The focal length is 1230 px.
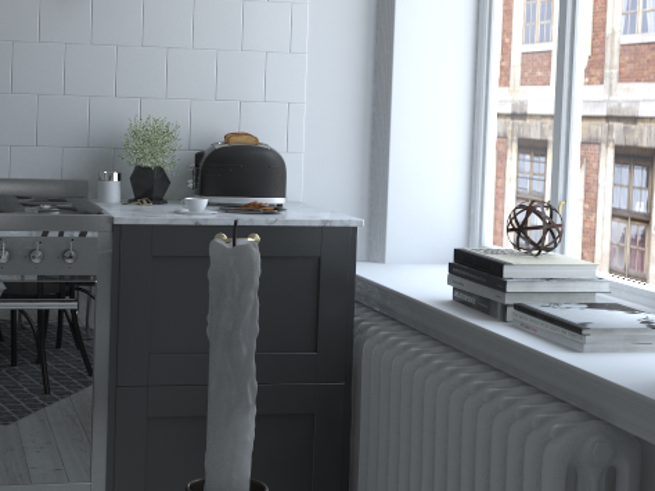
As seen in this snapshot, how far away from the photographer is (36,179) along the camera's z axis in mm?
3859

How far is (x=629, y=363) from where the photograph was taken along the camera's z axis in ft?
8.73

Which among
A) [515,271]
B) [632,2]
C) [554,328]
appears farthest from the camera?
[632,2]

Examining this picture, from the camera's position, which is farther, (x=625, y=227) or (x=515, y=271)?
(x=625, y=227)

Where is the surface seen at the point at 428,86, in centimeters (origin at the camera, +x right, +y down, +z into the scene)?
(34, -54, 415)

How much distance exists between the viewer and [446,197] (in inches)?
166

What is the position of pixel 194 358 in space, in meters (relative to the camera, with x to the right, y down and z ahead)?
(-0.38, 0.32, 3.47)

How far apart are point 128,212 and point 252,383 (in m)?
2.91

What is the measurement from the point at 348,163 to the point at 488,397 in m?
1.50

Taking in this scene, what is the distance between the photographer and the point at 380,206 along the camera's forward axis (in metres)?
4.19

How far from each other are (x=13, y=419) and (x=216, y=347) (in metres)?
2.84

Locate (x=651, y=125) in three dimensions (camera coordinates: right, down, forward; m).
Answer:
(0.84, -0.32, 3.28)

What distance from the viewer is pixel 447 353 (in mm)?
3245

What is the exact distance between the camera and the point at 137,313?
11.2 ft

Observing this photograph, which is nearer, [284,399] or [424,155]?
[284,399]

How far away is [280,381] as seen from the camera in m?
3.55

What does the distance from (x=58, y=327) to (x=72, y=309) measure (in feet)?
0.20

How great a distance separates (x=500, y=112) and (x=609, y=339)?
149cm

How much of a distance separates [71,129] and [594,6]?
1647 mm

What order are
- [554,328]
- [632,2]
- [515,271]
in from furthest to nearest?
[632,2]
[515,271]
[554,328]

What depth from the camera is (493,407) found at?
2851 mm

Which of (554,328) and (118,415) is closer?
(554,328)

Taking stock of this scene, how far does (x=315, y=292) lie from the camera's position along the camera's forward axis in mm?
3561
